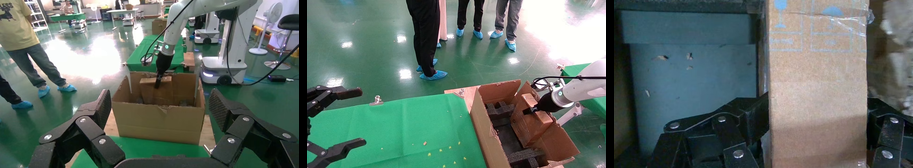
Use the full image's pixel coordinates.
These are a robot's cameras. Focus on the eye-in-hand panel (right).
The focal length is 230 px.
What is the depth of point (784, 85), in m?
0.117
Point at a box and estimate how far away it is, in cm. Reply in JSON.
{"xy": [814, 73], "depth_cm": 11.9}
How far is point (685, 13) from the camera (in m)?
0.291
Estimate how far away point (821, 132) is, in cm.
12.2
